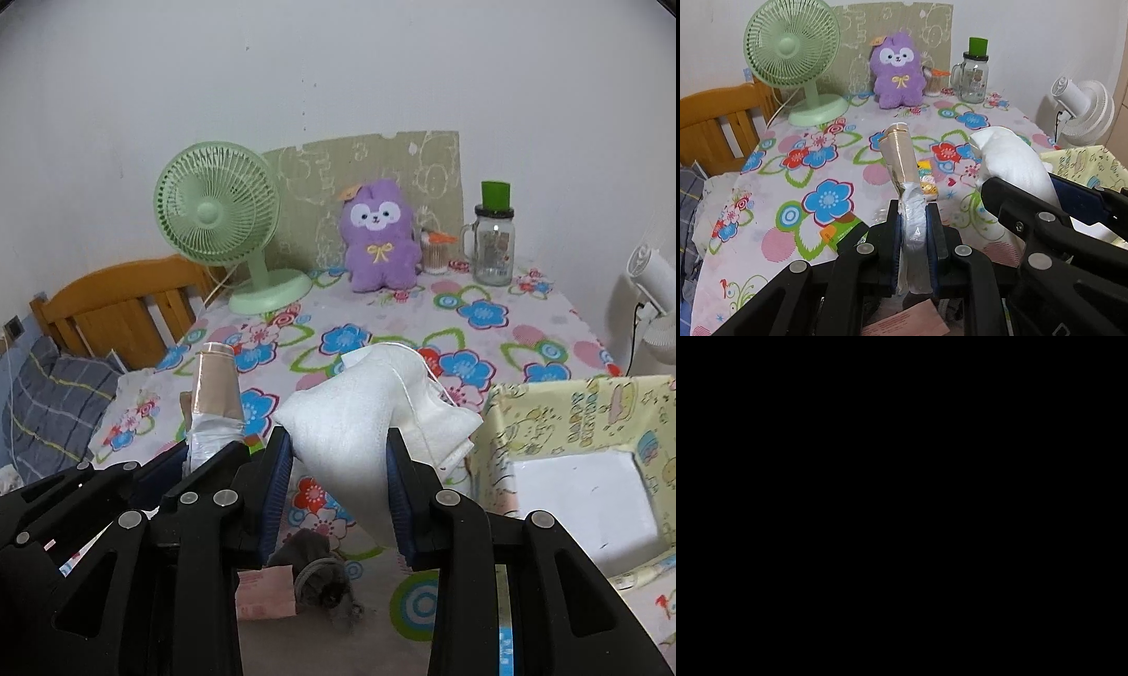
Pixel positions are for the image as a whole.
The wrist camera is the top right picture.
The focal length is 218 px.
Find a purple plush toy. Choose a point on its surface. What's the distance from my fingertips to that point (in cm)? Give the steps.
Where the fingertips would meet: pixel (910, 208), depth ≈ 13.1 cm
Purple plush toy: pixel (899, 73), depth ≈ 53.0 cm
Ahead = object depth - fingertip depth = 53.0 - 13.1 = 39.9 cm
Right of the fingertips ≈ -3.1 cm
Down from the fingertips ≈ -23.2 cm
Straight-line distance = sqrt(ahead^2 + right^2 + down^2) = sqrt(39.9^2 + (-3.1)^2 + (-23.2)^2) = 46.3 cm
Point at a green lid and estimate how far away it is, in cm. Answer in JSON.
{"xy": [977, 47], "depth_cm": 51.0}
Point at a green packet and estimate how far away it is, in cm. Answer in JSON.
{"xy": [841, 233], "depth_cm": 23.7}
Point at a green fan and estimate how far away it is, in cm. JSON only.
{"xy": [796, 59], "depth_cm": 36.5}
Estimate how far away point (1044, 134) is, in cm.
46.9
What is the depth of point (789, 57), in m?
0.353
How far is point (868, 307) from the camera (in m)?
0.164
